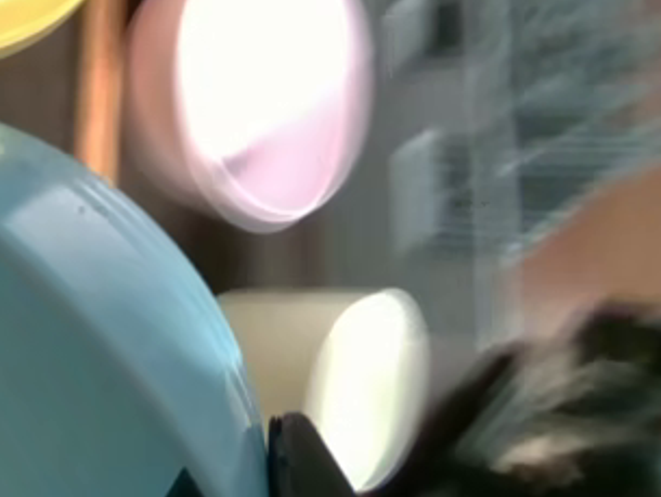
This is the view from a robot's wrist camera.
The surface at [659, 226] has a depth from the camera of 95.2 cm.
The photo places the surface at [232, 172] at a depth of 32.4 cm.
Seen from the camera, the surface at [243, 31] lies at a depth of 32.1 cm.
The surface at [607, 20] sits 71.1 cm from the camera.
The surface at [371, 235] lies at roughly 38.9 cm from the camera.
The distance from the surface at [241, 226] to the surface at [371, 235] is 8.1 cm.
